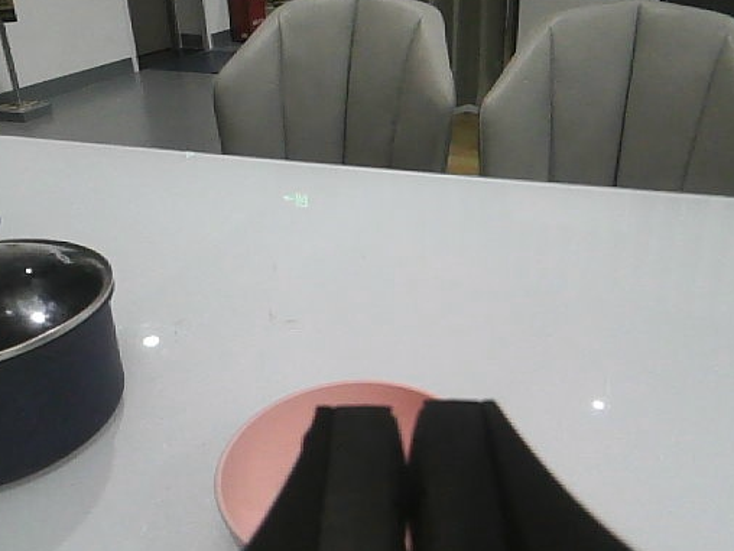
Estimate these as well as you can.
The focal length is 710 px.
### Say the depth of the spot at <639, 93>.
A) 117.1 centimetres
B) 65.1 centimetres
A

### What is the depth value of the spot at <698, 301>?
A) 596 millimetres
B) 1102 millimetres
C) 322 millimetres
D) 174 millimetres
A

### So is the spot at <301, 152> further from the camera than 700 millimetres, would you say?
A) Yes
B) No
A

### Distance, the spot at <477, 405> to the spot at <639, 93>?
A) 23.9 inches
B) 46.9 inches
B

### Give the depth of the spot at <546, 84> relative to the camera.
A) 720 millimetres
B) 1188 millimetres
B

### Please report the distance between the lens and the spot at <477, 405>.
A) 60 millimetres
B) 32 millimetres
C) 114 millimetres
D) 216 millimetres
C

